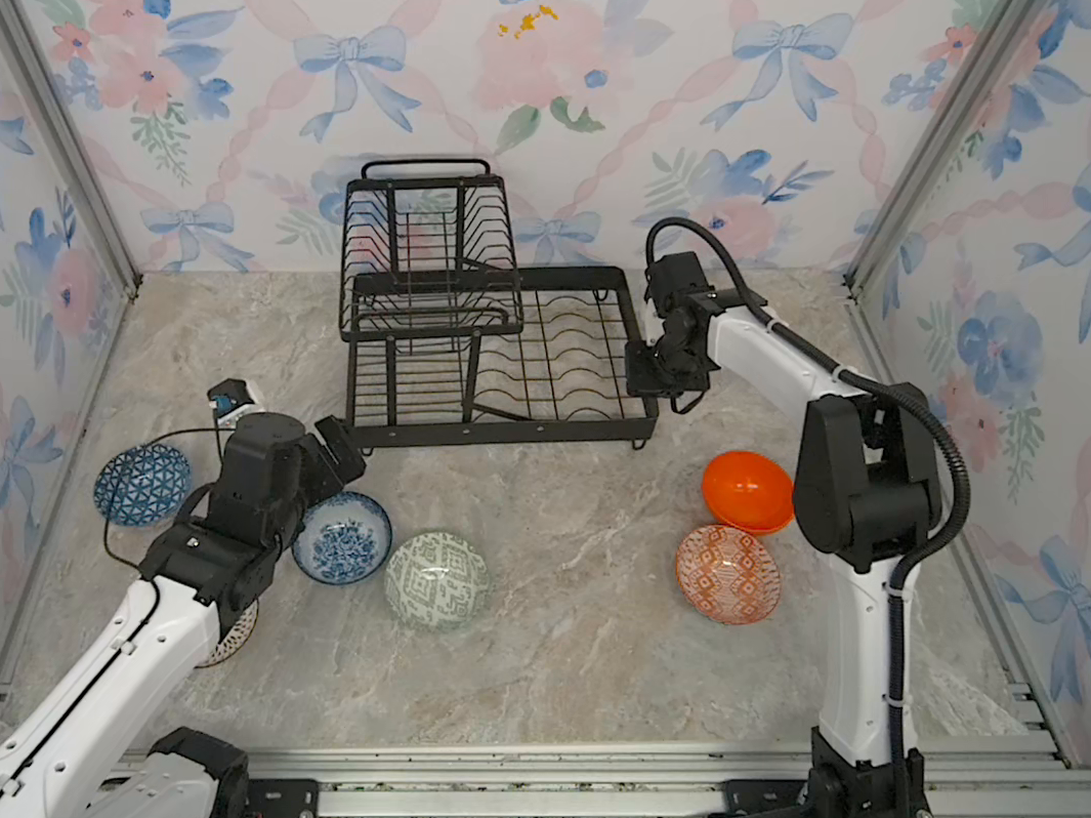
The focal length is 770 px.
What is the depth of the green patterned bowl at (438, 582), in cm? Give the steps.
Opposite edges: (438, 532), (438, 631)
Actual span ≈ 11.0 cm
Apparent span = 631 - 532 = 99 px
Distance from the camera = focal length · actual span / apparent span = 770 · 11.0 / 99 = 85.6 cm
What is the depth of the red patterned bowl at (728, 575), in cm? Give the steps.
Opposite edges: (674, 575), (781, 575)
Actual span ≈ 11.8 cm
Apparent span = 781 - 674 = 107 px
Distance from the camera = focal length · actual span / apparent span = 770 · 11.8 / 107 = 84.9 cm
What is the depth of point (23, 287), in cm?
97.9
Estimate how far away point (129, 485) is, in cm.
97.2
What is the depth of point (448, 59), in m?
0.981
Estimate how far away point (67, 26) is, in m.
0.940
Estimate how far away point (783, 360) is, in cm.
66.9
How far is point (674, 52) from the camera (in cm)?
96.9
